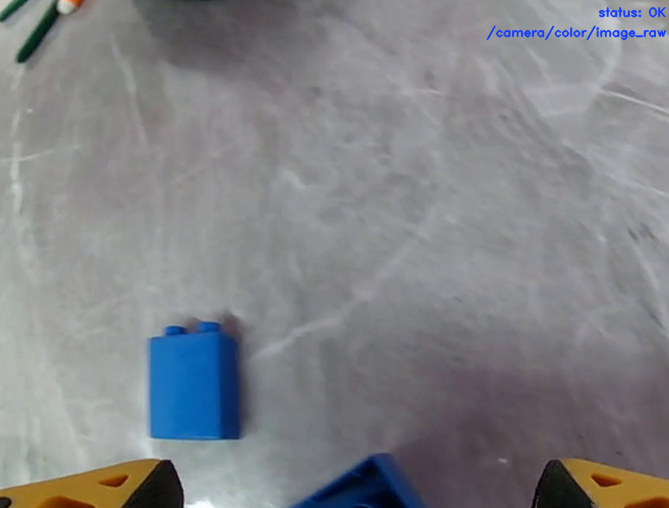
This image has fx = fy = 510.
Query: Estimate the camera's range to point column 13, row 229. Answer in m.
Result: 0.253 metres
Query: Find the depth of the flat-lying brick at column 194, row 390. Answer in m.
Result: 0.166 metres
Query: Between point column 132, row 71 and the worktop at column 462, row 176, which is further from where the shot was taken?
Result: Point column 132, row 71
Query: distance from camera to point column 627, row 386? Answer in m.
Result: 0.138 metres
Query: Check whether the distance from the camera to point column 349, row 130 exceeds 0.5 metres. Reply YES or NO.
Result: NO
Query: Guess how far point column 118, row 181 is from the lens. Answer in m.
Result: 0.234 metres
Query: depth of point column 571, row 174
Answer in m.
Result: 0.167 metres
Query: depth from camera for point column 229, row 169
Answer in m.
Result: 0.213 metres
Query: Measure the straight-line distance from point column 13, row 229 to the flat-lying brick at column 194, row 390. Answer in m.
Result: 0.179 metres
